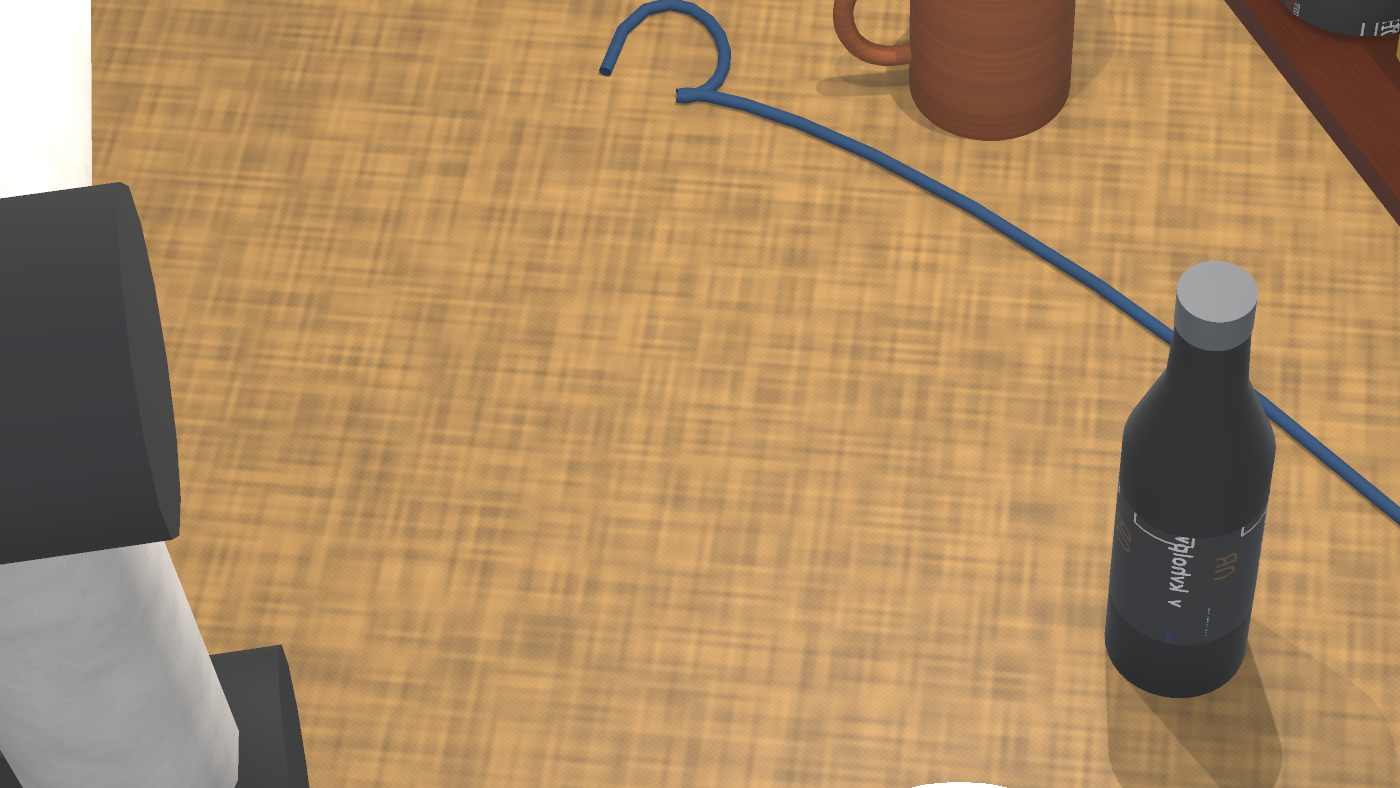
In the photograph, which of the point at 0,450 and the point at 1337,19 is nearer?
the point at 0,450

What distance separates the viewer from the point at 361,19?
1706mm

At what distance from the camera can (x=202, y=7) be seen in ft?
5.629

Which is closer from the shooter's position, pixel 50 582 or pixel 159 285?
pixel 50 582

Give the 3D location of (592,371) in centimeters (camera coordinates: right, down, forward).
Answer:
(-4.9, -1.0, 156.1)

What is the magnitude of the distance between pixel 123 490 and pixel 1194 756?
631 mm

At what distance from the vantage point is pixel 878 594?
147.9cm

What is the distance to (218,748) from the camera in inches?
47.35

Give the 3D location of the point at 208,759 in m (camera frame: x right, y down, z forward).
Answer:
(-0.172, 0.128, 1.196)

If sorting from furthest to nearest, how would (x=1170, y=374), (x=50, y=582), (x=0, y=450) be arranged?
(x=1170, y=374)
(x=50, y=582)
(x=0, y=450)

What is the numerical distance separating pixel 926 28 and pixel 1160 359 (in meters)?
0.193

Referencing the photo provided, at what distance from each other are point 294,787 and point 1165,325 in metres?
0.497

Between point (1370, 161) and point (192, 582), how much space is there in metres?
0.577

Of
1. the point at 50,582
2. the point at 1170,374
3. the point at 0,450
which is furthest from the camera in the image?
the point at 1170,374

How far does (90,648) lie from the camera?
1.047 metres

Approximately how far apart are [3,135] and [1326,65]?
32.65 inches

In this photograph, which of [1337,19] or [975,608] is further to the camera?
[1337,19]

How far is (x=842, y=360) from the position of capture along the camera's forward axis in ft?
5.116

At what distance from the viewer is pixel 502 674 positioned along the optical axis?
4.794ft

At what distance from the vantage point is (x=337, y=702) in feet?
4.776

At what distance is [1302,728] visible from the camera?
56.22 inches

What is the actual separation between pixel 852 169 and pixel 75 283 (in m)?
0.765

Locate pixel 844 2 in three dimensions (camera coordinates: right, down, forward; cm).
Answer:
(6.8, -18.4, 160.7)
